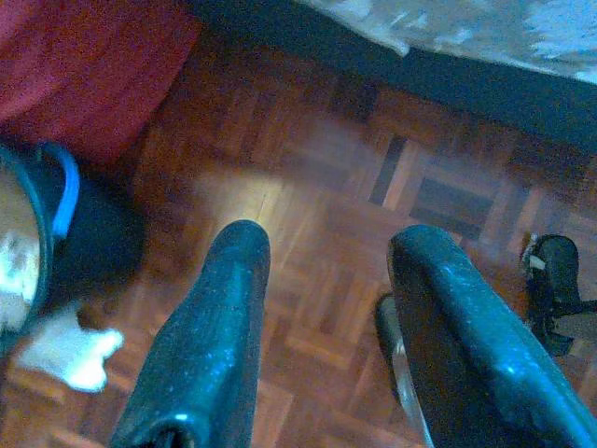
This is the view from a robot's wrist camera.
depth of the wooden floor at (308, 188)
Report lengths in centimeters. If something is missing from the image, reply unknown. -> 66.5 centimetres
